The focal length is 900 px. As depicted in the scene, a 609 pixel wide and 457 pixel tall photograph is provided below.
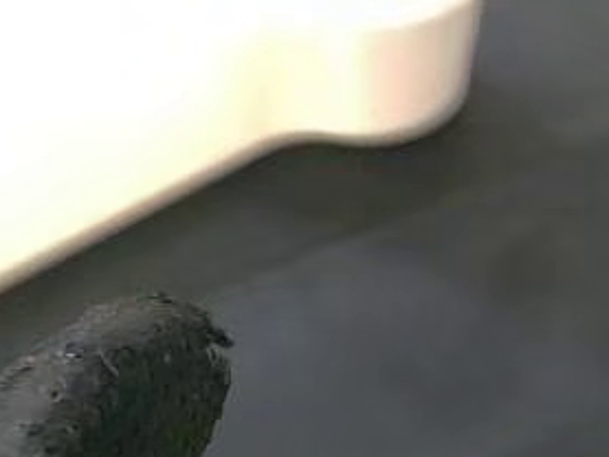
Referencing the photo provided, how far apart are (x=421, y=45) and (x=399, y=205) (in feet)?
0.141

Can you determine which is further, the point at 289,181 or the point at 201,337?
the point at 289,181

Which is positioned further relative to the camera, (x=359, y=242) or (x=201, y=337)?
(x=359, y=242)

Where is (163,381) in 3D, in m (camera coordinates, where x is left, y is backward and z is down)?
(0.014, -0.089, 0.015)

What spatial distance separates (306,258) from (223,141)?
0.041m

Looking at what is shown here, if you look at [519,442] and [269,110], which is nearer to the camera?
[519,442]

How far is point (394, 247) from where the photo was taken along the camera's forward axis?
22.2 centimetres

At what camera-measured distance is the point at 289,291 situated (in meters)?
0.214

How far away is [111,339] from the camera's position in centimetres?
8.4

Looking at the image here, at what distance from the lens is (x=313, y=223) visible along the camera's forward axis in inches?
8.97

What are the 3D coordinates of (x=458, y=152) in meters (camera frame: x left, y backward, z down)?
(-0.042, -0.245, -0.021)

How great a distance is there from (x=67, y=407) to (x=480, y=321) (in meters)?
0.145

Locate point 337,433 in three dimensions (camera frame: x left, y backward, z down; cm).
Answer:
(-0.7, -18.8, 4.3)

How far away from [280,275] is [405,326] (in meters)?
0.033

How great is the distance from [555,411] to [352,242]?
0.213 ft

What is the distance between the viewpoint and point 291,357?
20.1 centimetres

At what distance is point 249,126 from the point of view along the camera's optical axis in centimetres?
24.1

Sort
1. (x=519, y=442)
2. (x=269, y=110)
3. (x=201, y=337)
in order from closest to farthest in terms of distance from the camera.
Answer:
(x=201, y=337) → (x=519, y=442) → (x=269, y=110)

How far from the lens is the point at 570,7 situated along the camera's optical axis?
0.965ft

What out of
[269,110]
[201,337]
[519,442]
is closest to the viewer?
[201,337]

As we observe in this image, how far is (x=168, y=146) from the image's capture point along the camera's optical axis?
22.9 centimetres

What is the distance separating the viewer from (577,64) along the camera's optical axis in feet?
0.890
